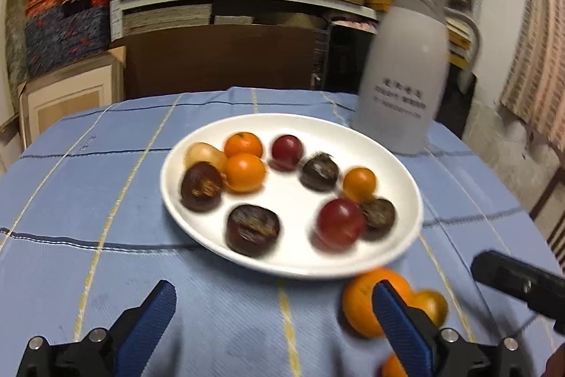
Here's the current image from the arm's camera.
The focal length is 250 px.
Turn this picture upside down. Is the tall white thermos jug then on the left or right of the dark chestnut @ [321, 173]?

left

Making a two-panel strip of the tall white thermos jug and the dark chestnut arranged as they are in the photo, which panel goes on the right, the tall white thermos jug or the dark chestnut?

the tall white thermos jug

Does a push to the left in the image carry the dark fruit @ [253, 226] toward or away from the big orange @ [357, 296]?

away from

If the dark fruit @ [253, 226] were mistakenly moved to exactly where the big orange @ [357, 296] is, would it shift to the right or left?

right

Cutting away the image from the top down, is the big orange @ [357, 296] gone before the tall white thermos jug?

no

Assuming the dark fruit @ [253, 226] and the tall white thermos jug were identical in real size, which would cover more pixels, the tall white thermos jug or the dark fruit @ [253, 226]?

the dark fruit

